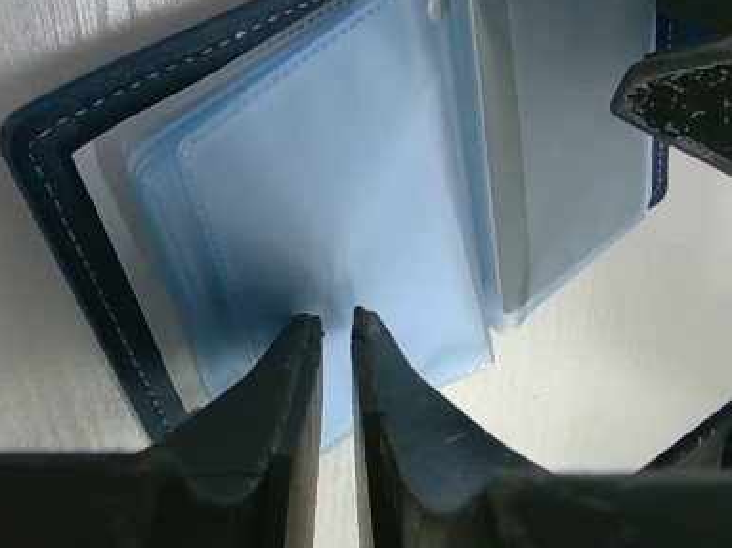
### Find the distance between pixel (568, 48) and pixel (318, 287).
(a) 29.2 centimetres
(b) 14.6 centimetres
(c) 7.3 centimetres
c

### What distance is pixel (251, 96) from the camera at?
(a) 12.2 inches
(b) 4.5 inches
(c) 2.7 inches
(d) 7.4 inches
b

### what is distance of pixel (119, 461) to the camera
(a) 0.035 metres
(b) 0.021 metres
a

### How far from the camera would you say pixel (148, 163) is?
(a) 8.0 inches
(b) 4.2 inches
b

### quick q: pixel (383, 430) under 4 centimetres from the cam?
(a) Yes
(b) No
b

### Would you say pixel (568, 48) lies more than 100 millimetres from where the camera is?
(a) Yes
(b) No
a

